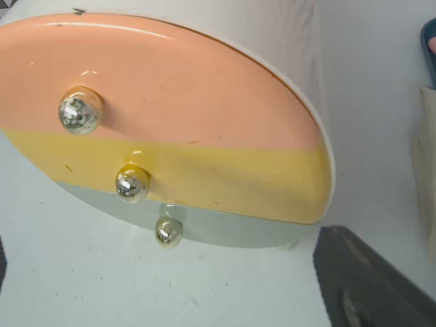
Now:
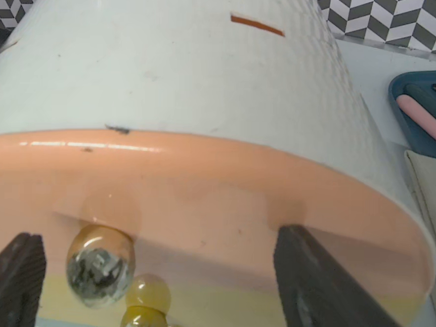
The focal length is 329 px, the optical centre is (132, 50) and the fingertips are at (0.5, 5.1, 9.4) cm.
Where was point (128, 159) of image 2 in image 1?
[82, 32]
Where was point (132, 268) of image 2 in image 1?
[103, 118]
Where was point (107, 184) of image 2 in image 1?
[77, 53]
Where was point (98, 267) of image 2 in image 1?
[74, 108]
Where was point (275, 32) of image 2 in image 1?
out of view
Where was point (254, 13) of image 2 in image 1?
out of view
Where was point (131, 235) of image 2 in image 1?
[101, 95]
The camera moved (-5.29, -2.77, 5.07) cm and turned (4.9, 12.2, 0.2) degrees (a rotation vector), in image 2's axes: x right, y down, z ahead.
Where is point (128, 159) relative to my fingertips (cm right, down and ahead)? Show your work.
Same point in image 1: (82, 32)
Lens distortion: small
Without the rotation = (82, 32) rotated by (-4.9, -12.2, -0.2) degrees = (7, 60)
Shift in x = 7 - 128 = -121 px
Pixels from centre = 7 - 132 = -125 px
Depth = (focal length * move right - pixels from centre * move ahead) / shift = (329 * (-5.29) - (-125) * 5.07) / (-121) = (-1740.41 - (-633.75)) / (-121) = -1106.66 / (-121) = 9.1 cm
Right of the camera: about -0.1 cm
Down from the camera: about 2.8 cm
From the fingertips = (right, down, depth) - fingertips = (-0.1, 2.8, 9.1) - (0.5, 5.1, 9.4) = (-0.6, -2.3, -0.3) cm
Between the fingers? no
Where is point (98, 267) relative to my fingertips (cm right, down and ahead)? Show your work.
Same point in image 1: (74, 108)
Lens distortion: small
Without the rotation = (74, 108) rotated by (-4.9, -12.2, -0.2) degrees = (-4, 143)
Shift in y = 143 - 267 = -124 px
Pixels from centre = 143 - 50 = 93 px
Depth = (focal length * move down - pixels from centre * move ahead) / shift = (329 * (-2.77) - 93 * 5.07) / (-124) = (-911.33 - 471.51) / (-124) = -1382.84 / (-124) = 11.2 cm
Right of the camera: about -1.2 cm
Down from the camera: about 6.9 cm
From the fingertips = (right, down, depth) - fingertips = (-1.2, 6.9, 11.2) - (0.5, 5.1, 9.4) = (-1.7, 1.8, 1.8) cm
Between the fingers? no
